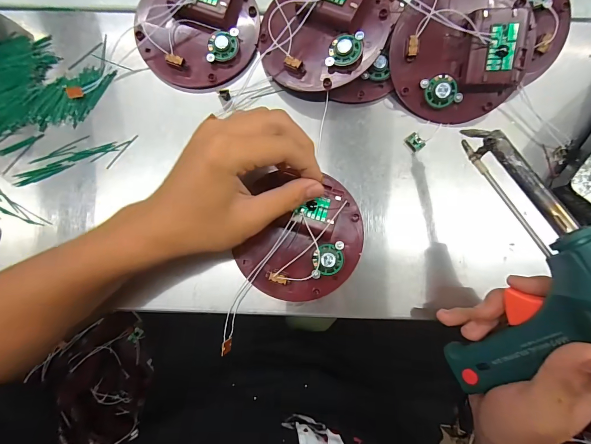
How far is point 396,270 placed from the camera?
0.417m

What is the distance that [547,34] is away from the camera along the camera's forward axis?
278 millimetres

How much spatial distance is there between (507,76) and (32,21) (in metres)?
0.468

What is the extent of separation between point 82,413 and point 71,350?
145mm

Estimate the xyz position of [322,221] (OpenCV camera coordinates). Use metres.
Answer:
(0.024, 0.000, 0.277)

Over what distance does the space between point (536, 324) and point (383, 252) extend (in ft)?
0.729

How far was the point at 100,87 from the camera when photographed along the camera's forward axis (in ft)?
1.020

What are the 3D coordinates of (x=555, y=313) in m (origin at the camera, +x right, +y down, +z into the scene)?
(0.165, 0.058, 0.198)

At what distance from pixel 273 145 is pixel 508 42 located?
22.4cm

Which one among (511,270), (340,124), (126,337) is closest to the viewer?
(511,270)

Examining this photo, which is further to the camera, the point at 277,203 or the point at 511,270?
the point at 511,270

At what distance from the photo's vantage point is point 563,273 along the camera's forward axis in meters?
0.193

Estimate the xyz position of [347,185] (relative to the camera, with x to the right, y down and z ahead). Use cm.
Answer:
(7.2, -5.1, 43.2)

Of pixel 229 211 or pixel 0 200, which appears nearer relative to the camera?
pixel 229 211

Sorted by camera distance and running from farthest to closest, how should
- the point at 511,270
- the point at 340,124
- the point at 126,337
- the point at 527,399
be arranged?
1. the point at 126,337
2. the point at 340,124
3. the point at 511,270
4. the point at 527,399

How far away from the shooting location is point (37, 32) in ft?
1.073

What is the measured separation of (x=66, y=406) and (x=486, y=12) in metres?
0.991

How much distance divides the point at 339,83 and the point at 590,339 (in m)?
0.256

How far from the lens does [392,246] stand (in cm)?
42.0

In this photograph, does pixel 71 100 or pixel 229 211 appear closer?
pixel 229 211

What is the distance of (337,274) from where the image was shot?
28.9 cm

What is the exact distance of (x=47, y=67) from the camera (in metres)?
0.314

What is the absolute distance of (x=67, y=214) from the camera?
0.351 m
